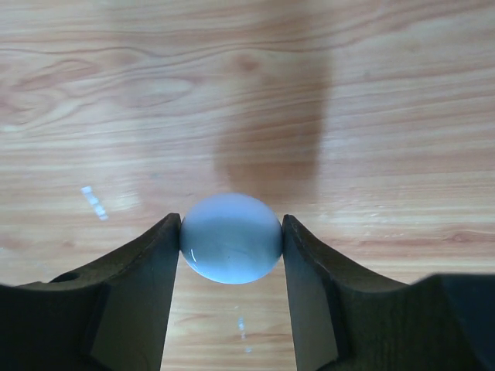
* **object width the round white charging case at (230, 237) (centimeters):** 4.4
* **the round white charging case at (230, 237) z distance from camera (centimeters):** 12.4
